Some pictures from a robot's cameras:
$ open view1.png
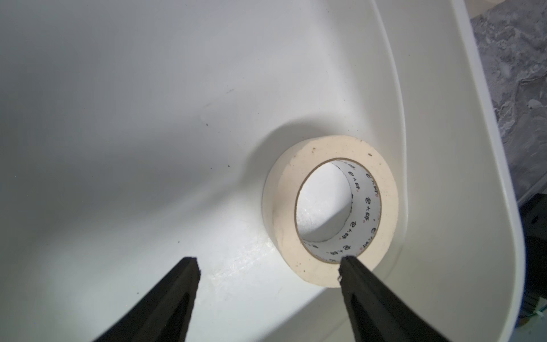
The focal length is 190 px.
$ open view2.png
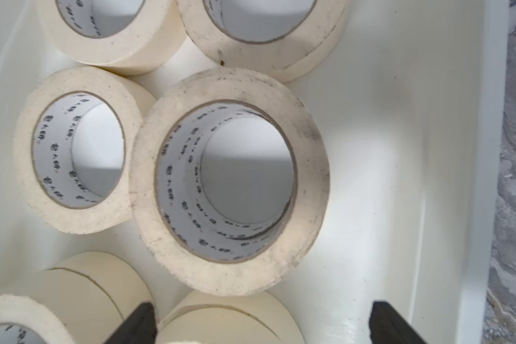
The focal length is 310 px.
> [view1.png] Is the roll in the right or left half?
Right
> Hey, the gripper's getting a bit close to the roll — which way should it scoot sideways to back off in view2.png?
Right
